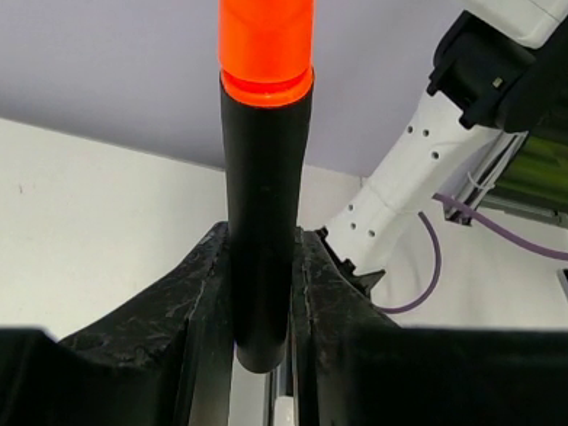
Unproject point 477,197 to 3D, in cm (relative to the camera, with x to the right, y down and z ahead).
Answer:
(30.5, -2.6, 89.8)

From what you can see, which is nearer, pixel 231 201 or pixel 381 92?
pixel 231 201

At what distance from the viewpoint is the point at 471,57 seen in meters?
0.460

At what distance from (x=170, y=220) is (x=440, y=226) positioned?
0.428 m

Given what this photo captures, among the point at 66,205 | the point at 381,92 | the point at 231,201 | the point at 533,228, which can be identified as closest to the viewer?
the point at 231,201

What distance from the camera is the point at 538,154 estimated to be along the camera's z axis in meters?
2.848

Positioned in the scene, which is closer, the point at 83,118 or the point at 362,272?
the point at 362,272

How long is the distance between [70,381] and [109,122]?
868 mm

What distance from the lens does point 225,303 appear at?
94 mm

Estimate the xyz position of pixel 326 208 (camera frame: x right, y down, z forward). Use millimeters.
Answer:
(63, -7, 853)

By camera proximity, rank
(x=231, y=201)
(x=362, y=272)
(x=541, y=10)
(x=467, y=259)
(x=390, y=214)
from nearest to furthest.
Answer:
1. (x=231, y=201)
2. (x=541, y=10)
3. (x=390, y=214)
4. (x=362, y=272)
5. (x=467, y=259)

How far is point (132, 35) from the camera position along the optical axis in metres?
0.751

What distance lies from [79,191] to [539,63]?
0.570 m

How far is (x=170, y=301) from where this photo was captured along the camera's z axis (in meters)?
0.094

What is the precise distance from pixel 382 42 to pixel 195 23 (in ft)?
0.822

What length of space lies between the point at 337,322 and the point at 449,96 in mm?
434

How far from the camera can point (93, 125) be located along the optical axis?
85.7cm

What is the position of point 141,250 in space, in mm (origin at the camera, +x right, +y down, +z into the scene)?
(-175, 46, 709)

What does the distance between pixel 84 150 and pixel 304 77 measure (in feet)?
2.502

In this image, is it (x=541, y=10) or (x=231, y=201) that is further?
(x=541, y=10)

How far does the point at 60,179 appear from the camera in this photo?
29.57 inches

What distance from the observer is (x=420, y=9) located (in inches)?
28.19

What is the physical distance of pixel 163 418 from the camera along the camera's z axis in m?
0.053
